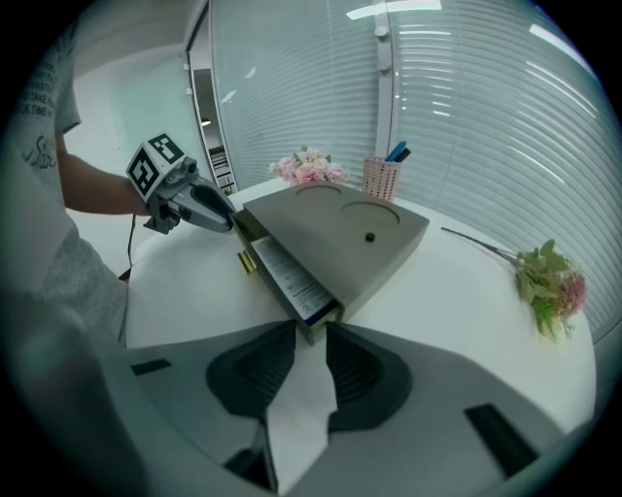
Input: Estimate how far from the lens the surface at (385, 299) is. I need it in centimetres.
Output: The surface at (385, 299) sits 14.5cm from the camera.
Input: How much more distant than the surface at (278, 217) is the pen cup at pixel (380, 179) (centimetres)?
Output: The extra depth of the pen cup at pixel (380, 179) over the surface at (278, 217) is 9.3cm.
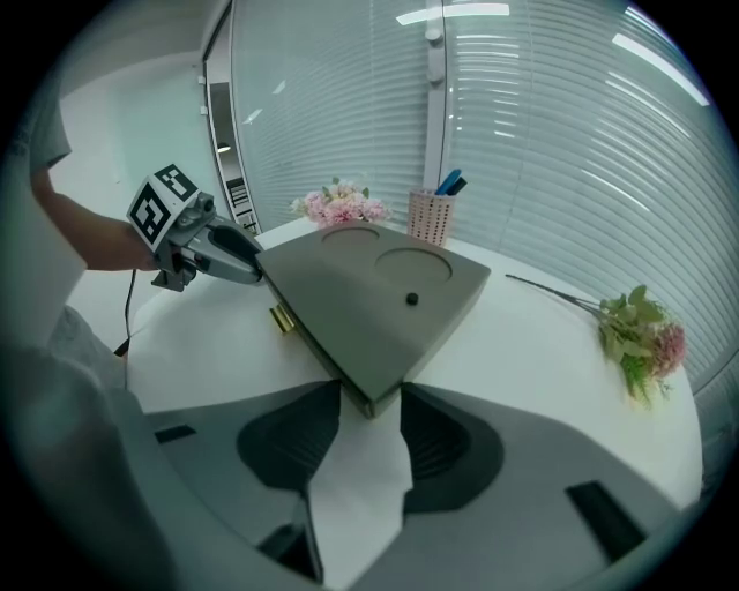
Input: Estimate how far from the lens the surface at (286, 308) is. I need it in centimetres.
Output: The surface at (286, 308) sits 14.6cm from the camera.
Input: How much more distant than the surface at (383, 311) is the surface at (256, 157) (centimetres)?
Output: The extra depth of the surface at (256, 157) over the surface at (383, 311) is 51.0cm.
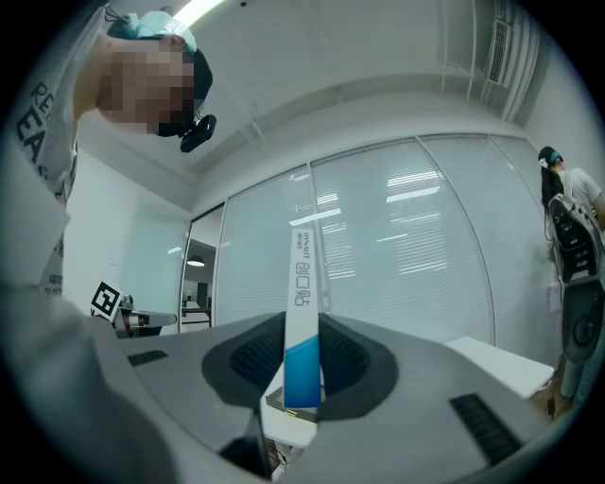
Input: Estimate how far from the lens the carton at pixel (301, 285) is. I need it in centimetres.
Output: The carton at pixel (301, 285) sits 11.2cm from the camera.
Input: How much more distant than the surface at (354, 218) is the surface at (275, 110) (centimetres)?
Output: The extra depth of the surface at (275, 110) over the surface at (354, 218) is 66.0cm.
